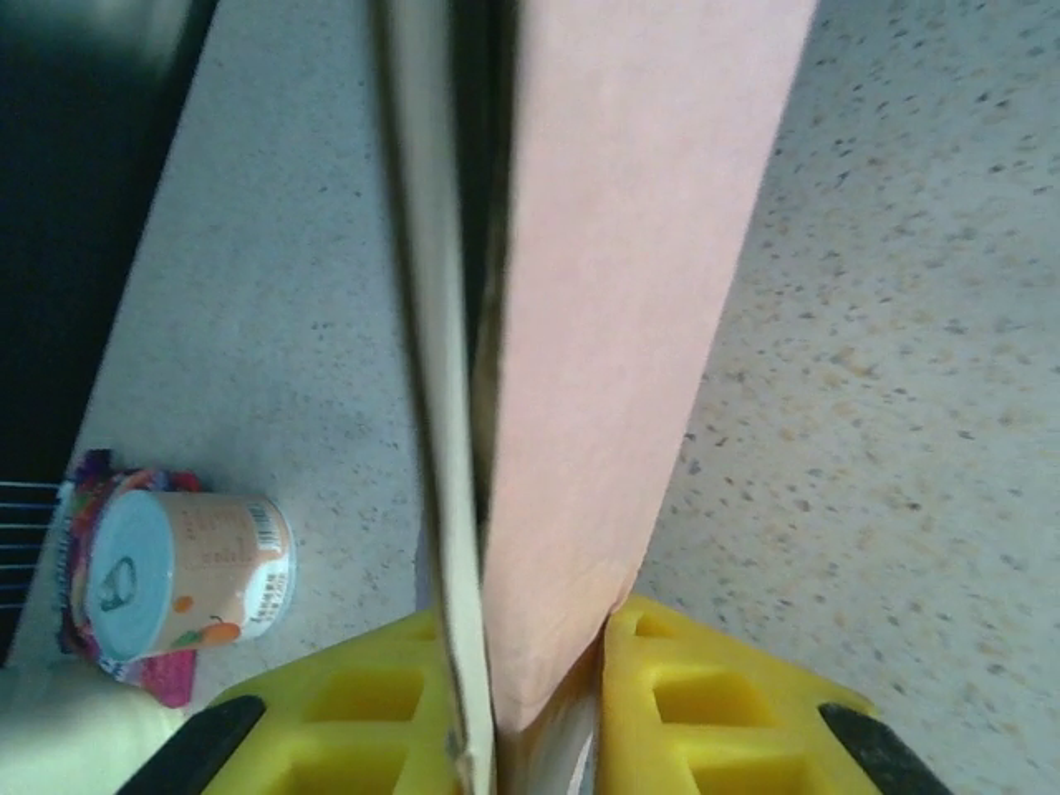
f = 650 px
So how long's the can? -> About 3.8 inches.
